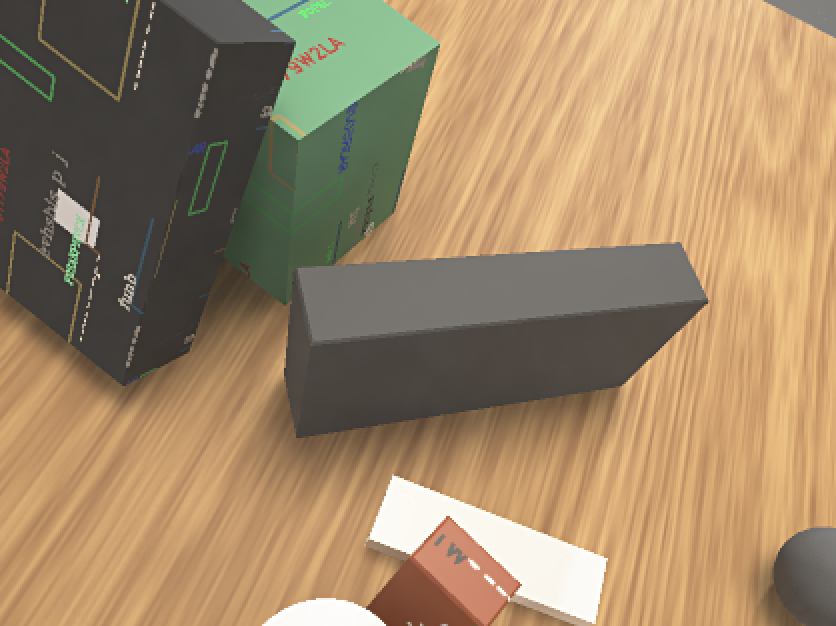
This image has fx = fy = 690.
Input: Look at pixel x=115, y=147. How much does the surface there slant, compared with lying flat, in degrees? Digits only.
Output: 66
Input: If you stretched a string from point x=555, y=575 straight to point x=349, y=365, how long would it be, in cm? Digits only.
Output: 11
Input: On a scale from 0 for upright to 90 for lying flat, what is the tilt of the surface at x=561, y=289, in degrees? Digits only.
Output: 90
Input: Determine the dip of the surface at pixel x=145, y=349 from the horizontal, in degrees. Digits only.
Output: 89
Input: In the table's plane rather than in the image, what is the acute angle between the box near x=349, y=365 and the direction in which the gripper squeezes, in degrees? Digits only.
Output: 16
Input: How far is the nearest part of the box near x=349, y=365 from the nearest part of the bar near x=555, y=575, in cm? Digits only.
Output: 2
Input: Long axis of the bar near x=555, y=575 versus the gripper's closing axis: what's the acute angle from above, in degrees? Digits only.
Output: 17
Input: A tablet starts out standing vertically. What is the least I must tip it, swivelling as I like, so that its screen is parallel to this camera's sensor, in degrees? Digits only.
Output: 55
